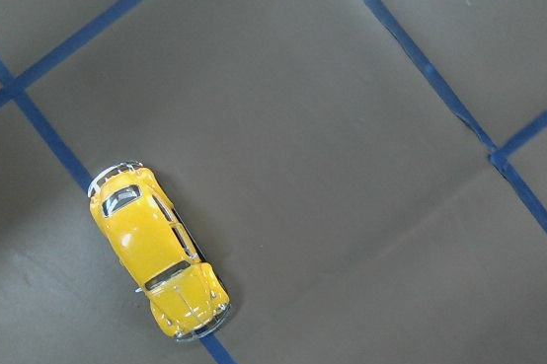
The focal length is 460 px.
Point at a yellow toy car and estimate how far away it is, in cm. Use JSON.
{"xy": [132, 211], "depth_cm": 27.8}
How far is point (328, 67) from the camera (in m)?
0.327
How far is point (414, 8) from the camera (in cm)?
33.0
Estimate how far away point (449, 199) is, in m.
0.326
